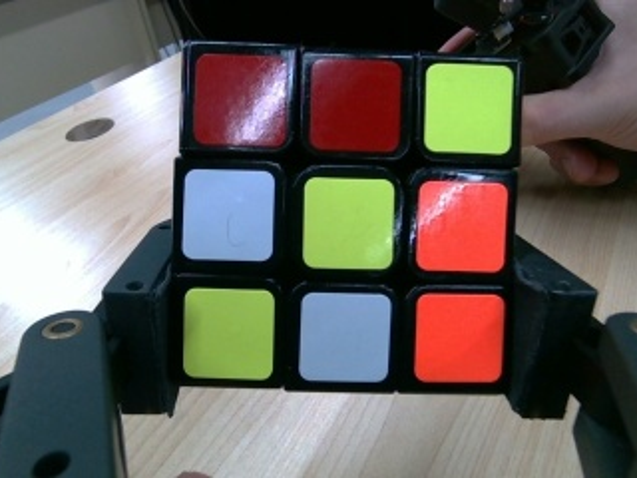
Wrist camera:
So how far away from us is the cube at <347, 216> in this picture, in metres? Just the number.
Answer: 0.080
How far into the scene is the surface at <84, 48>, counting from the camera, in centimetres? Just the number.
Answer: 150.8
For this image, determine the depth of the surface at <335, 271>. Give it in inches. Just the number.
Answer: 3.2
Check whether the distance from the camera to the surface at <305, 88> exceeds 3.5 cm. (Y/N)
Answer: Y
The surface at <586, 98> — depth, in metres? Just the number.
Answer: 0.200
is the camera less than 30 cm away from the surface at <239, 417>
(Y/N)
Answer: Y
